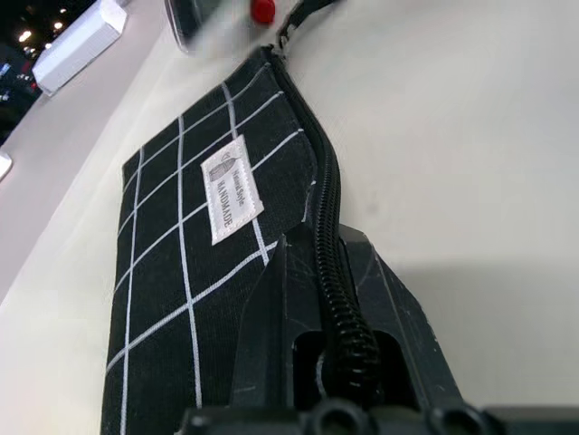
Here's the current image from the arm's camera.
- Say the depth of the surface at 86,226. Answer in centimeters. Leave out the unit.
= 24.8
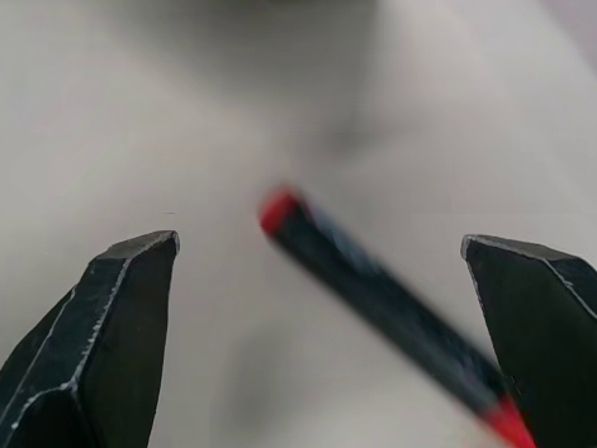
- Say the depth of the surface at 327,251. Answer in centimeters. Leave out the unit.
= 16.5
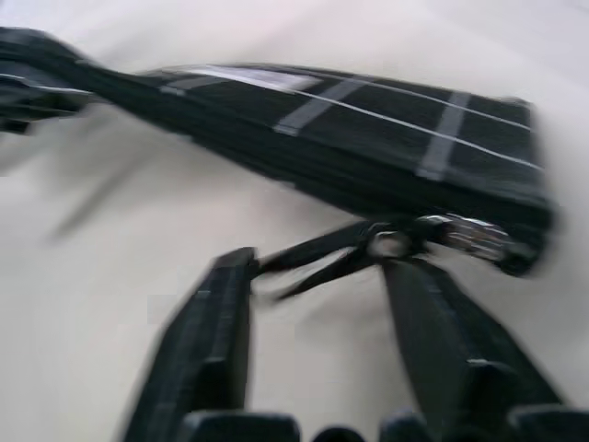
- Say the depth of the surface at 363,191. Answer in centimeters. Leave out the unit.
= 9.8
